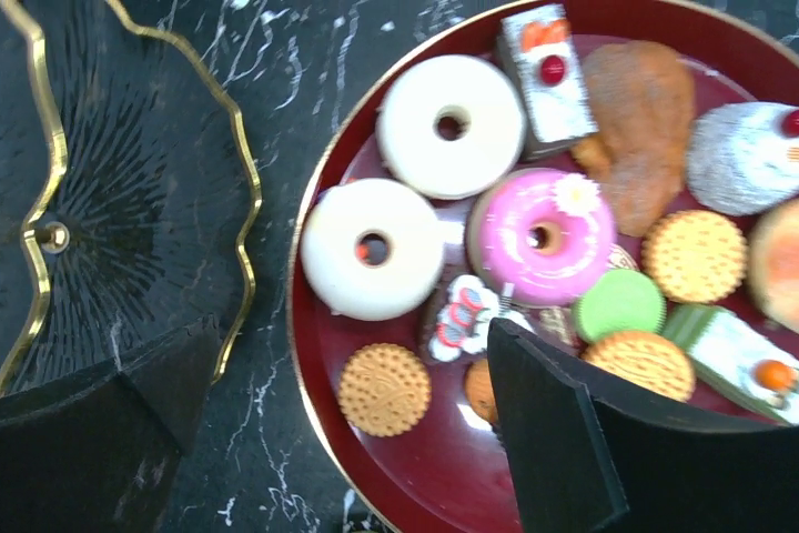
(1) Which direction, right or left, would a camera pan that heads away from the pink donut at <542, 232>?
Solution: left
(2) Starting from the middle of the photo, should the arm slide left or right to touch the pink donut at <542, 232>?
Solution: right
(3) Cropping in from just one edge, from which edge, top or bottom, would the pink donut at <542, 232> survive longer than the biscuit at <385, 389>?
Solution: bottom
